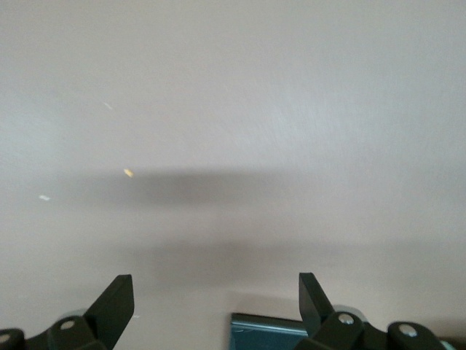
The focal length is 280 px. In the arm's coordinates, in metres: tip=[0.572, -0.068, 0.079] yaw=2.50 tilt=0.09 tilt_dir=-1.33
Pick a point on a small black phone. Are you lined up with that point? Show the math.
Small black phone: pixel (272, 329)
Going straight down, the gripper lands at: (228, 238)
Gap right in the image: about 0.038 m
Gap up in the image: about -0.079 m
Image right, in the arm's axes = (cos(yaw), sin(yaw)) = (cos(2.50), sin(2.50)) = (-0.801, 0.598)
Image up, in the arm's axes = (-sin(yaw), cos(yaw)) = (-0.598, -0.801)
Move = gap right * image right + gap up * image up = 0.038 * (-0.801, 0.598) + (-0.079) * (-0.598, -0.801) = (0.017, 0.086) m
Goal = tip + move = (0.572, -0.068) + (0.017, 0.086) = (0.589, 0.018) m
Distance to move = sqrt(0.017^2 + 0.086^2) = 0.088 m
Lined up (within 0.02 m)? 0.088 >= 0.02, so no
